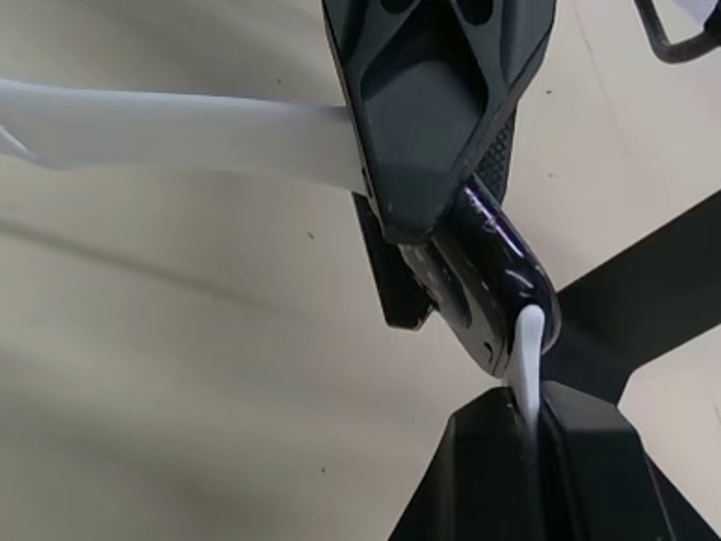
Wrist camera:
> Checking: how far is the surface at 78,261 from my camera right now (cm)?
17.8 cm
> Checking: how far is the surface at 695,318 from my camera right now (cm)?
23.6 cm
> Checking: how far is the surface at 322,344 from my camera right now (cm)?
20.8 cm
